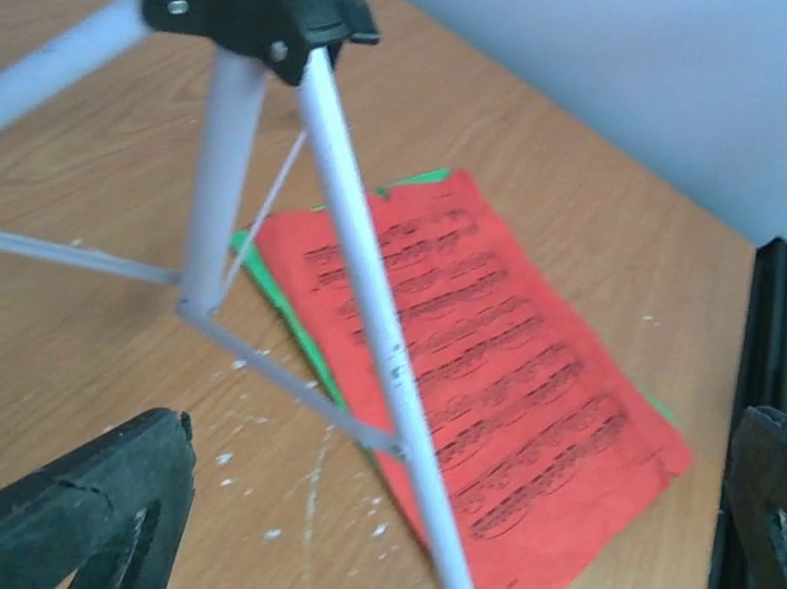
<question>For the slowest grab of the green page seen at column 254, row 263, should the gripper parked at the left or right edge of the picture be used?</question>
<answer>Right.</answer>
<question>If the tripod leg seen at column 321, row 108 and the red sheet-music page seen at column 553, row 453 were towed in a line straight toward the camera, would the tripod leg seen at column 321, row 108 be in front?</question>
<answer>Yes.</answer>
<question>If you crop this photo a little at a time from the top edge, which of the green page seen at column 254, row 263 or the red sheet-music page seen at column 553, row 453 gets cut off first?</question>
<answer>The green page.</answer>
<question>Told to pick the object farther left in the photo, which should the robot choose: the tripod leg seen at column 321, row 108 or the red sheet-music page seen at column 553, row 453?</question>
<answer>The tripod leg.</answer>
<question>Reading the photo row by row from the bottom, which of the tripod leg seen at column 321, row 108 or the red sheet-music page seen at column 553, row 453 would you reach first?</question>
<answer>The red sheet-music page.</answer>
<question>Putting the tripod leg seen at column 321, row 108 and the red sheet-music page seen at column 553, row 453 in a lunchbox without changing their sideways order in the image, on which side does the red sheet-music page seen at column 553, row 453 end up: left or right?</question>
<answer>Right.</answer>
